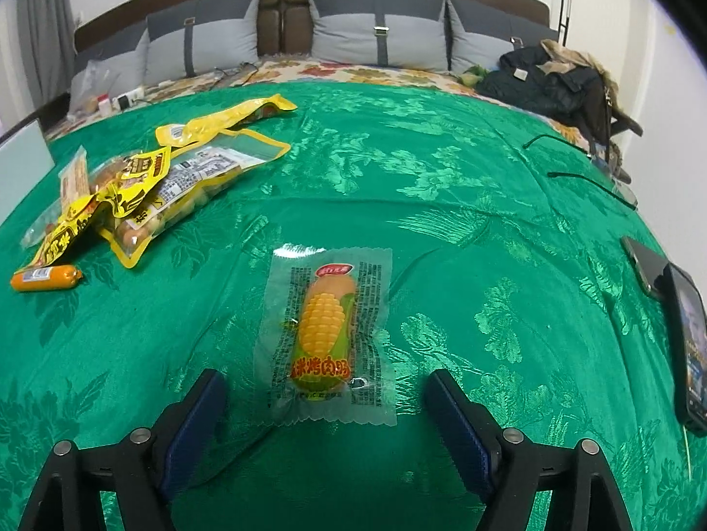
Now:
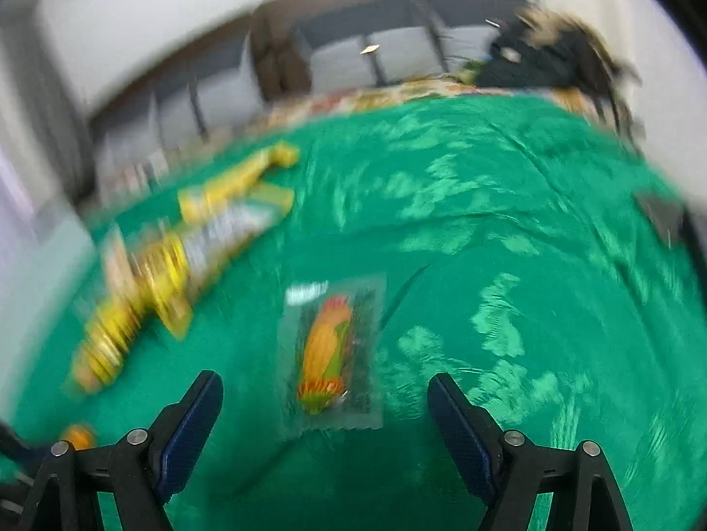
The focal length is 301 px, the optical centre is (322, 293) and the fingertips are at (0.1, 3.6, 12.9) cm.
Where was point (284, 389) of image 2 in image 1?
[269, 362]
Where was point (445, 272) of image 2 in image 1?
[449, 263]
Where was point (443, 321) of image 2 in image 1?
[446, 314]
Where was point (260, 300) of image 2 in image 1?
[239, 249]
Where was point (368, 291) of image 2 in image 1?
[372, 266]
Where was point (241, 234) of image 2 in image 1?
[225, 173]
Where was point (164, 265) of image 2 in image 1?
[129, 192]
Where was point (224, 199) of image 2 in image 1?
[207, 135]
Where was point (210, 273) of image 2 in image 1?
[181, 207]
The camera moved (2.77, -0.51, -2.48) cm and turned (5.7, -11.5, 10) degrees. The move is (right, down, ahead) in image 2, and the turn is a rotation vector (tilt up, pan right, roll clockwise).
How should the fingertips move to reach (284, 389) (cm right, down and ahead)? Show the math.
Match in image 1: (269, 362)
Lens distortion: small
Corrected for the turn = (269, 362) rotated by (-5.7, 11.5, -10) degrees = (345, 396)
Parallax in x = 345 - 284 = 61 px
Pixels from centre = 345 - 322 = 23 px
Depth = (focal length * move right - pixels from centre * move ahead) / parallax = (301 * 2.77 - 23 * (-2.48)) / 61 = (833.77 - (-57.04)) / 61 = 890.81 / 61 = 14.6 cm
Right of the camera ≈ -1.9 cm
Down from the camera ≈ 4.9 cm
Offset = (right, down, depth) - fingertips = (-1.9, 4.9, 14.6) - (0.1, 3.6, 12.9) = (-2.0, 1.3, 1.7) cm
Between the fingers? maybe
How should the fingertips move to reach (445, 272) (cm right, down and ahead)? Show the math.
Match in image 1: (449, 263)
Lens distortion: small
Corrected for the turn = (449, 263) rotated by (-5.7, 11.5, -10) degrees = (520, 262)
Parallax in x = 520 - 445 = 75 px
Pixels from centre = 520 - 322 = 198 px
Depth = (focal length * move right - pixels from centre * move ahead) / parallax = (301 * 2.77 - 198 * (-2.48)) / 75 = (833.77 - (-491.04)) / 75 = 1324.81 / 75 = 17.7 cm
Right of the camera ≈ 7.7 cm
Down from the camera ≈ -1.3 cm
Offset = (right, down, depth) - fingertips = (7.7, -1.3, 17.7) - (0.1, 3.6, 12.9) = (7.6, -4.9, 4.8) cm
Between the fingers? no
